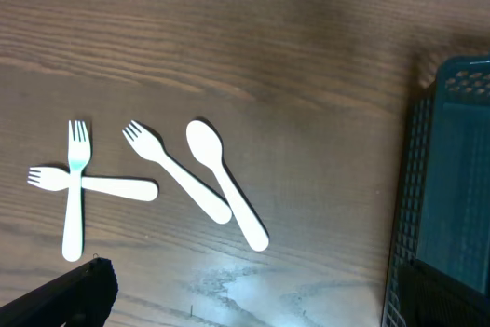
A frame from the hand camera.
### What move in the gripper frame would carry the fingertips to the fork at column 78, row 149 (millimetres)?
201 millimetres to the left, 62 millimetres down and 253 millimetres forward

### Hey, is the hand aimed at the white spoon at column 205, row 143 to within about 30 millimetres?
No

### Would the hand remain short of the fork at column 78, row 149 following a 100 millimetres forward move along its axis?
Yes

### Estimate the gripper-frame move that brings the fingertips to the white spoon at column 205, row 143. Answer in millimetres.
52 millimetres to the left, 53 millimetres down and 247 millimetres forward

